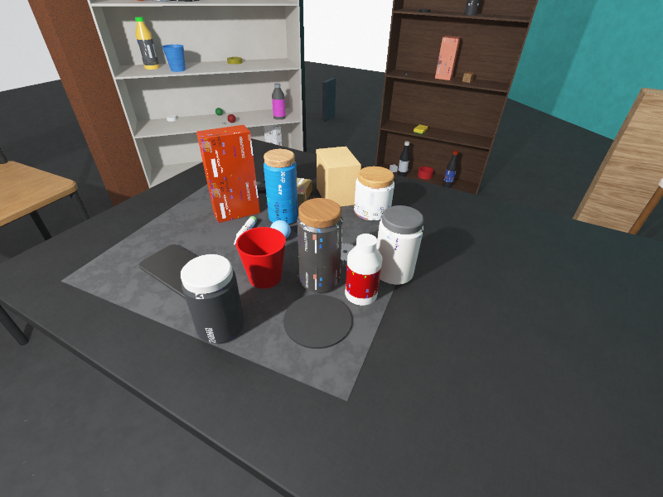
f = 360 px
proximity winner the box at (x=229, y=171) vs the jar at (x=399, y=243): The jar.
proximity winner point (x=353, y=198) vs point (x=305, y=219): Point (x=305, y=219).
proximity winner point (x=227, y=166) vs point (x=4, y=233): Point (x=227, y=166).
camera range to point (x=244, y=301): 58 centimetres.
